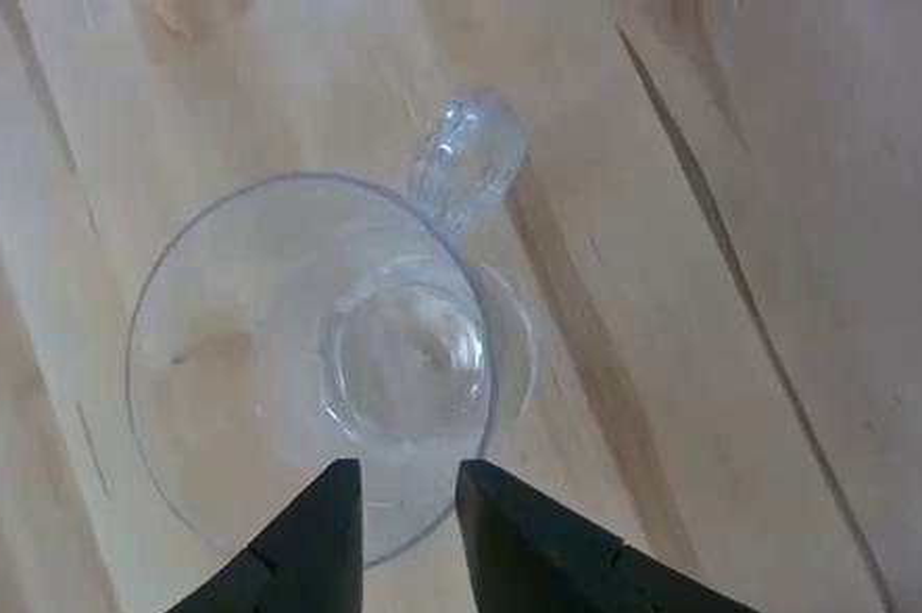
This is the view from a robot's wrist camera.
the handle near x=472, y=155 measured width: 1.1 inches
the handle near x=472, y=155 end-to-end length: 1.5 inches
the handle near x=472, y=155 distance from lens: 7.5 inches
